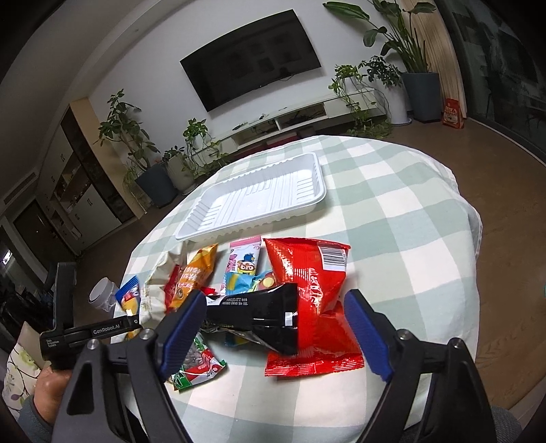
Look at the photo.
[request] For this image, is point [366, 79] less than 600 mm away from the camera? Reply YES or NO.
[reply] NO.
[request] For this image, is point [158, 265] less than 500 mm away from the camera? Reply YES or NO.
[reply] YES.
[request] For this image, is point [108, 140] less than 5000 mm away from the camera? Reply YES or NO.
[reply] YES.
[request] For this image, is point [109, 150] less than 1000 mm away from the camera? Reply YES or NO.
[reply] NO.
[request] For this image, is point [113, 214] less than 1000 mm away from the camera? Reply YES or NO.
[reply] NO.
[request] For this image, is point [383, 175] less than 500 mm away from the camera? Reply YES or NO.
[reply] YES.
